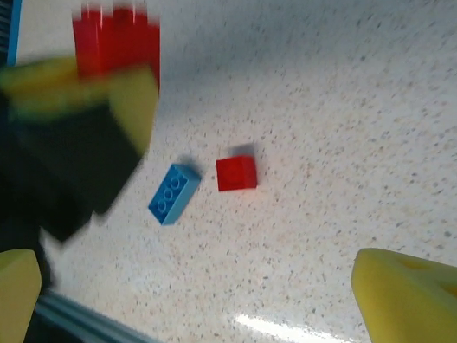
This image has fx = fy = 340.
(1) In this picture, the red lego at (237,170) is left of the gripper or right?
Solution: Right, judging by the image.
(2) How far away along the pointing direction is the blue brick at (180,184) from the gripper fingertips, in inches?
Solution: Estimated 9.4 in.
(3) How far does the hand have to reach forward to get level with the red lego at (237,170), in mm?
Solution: 204 mm or so.
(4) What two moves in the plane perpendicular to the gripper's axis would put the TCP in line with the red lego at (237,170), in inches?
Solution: Move 1.7 in to the right and 3.7 in down.
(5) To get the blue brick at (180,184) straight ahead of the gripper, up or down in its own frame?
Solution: You'd move down.
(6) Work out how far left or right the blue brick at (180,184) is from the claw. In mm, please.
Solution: 13 mm to the left or so.
